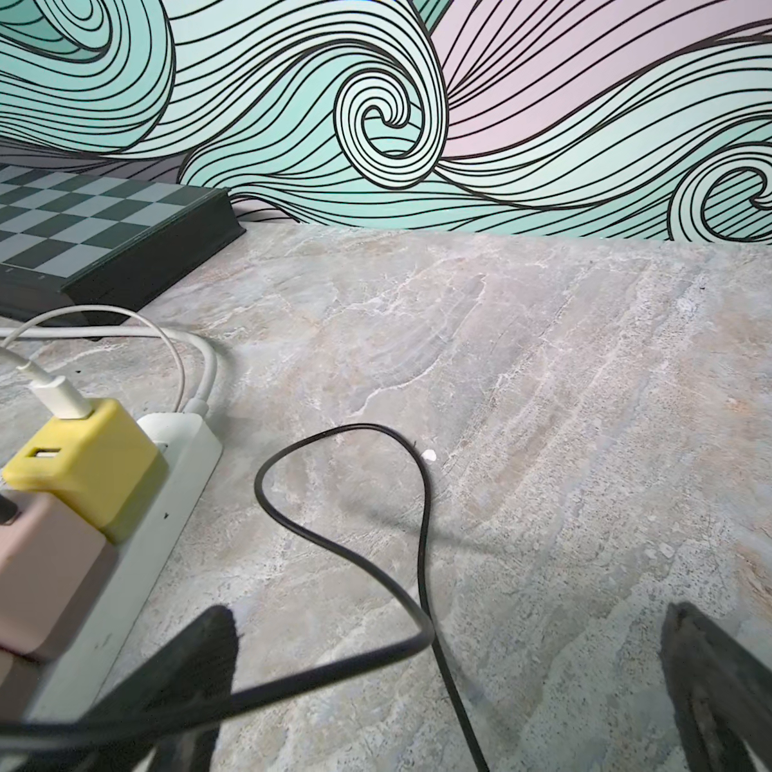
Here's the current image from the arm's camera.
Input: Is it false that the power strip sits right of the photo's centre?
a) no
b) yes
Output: b
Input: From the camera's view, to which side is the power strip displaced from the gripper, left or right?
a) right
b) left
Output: b
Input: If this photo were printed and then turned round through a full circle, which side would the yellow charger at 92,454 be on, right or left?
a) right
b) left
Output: b
